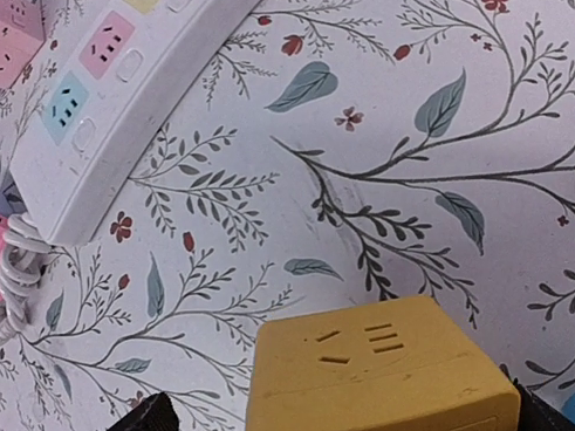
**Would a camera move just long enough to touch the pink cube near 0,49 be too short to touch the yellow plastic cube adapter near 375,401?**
No.

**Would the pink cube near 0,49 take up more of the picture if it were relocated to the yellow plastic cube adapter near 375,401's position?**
Yes.

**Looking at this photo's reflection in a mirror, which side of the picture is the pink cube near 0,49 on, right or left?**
Right.

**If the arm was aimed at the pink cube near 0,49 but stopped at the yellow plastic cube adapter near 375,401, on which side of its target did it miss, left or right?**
Right.

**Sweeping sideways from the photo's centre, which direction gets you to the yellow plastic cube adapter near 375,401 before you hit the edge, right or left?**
Right.

